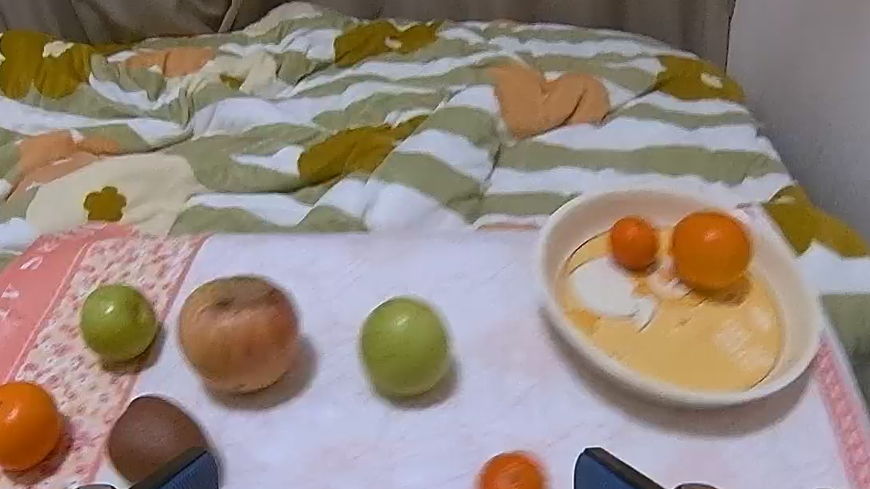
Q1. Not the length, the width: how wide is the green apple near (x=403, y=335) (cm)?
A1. 4.9cm

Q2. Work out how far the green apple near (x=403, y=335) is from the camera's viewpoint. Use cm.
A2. 32.3cm

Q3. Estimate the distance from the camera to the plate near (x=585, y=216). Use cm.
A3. 41.3cm

